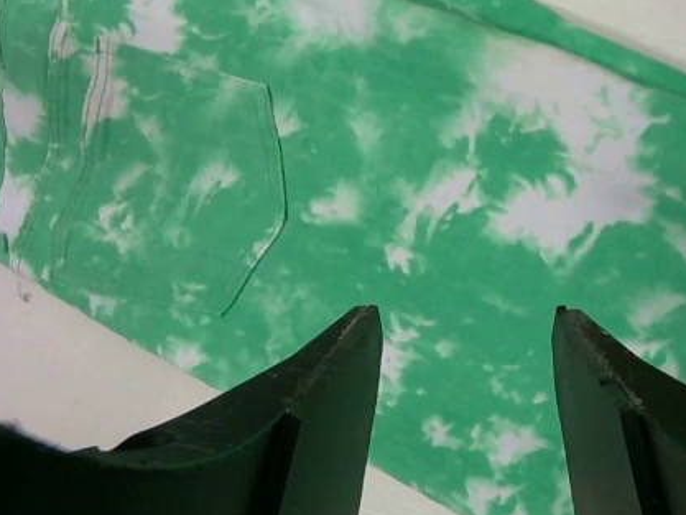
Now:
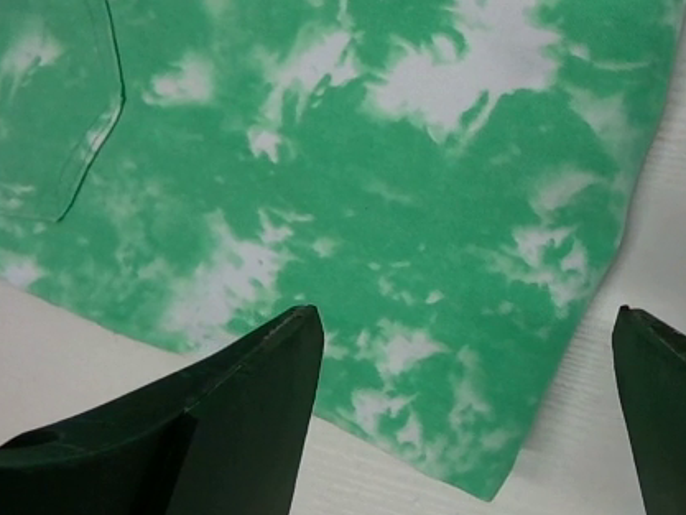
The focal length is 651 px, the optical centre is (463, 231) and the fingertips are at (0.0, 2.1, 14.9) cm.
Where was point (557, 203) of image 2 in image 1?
[652, 320]
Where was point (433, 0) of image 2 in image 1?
[548, 147]
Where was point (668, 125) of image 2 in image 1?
out of view
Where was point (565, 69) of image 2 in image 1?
[659, 207]
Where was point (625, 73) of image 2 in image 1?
out of view
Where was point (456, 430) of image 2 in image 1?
out of view
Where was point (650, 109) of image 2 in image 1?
out of view
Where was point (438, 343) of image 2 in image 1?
[543, 439]
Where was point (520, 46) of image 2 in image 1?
[621, 186]
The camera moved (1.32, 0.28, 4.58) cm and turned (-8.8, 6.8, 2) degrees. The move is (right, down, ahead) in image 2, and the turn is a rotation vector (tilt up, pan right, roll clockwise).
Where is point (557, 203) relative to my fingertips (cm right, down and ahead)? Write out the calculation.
Match in image 1: (652, 320)
Lens distortion: small, but the parallax is too slight for a reliable depth
Estimated depth: about 24.7 cm
Right of the camera = (x - centre x) * depth / focal length = (557 - 463) * 24.7 / 651 = 3.6 cm
Down from the camera = (y - centre y) * depth / focal length = (203 - 231) * 24.7 / 651 = -1.1 cm
From the fingertips = (right, down, depth) - fingertips = (3.6, -1.1, 24.7) - (0.0, 2.1, 14.9) = (3.6, -3.2, 9.8) cm
Would closing now pinch that exact spot? no
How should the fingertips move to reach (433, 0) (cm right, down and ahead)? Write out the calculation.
Match in image 1: (548, 147)
Lens distortion: small
With the camera's turn undone = (548, 147) rotated by (8.8, -6.8, -2) degrees = (467, 42)
Parallax in y = 42 - 0 = 42 px
Pixels from centre = 42 - 231 = -189 px
Depth = (focal length * move down - pixels from centre * move ahead) / parallax = (651 * 0.28 - (-189) * 4.58) / 42 = (182.28 - (-865.62)) / 42 = 1047.9 / 42 = 25.0 cm
Right of the camera = (x - centre x) * depth / focal length = (433 - 463) * 25.0 / 651 = -1.2 cm
Down from the camera = (y - centre y) * depth / focal length = (0 - 231) * 25.0 / 651 = -8.9 cm
From the fingertips = (right, down, depth) - fingertips = (-1.2, -8.9, 25.0) - (0.0, 2.1, 14.9) = (-1.2, -11.0, 10.1) cm
Would closing now pinch that exact spot? no
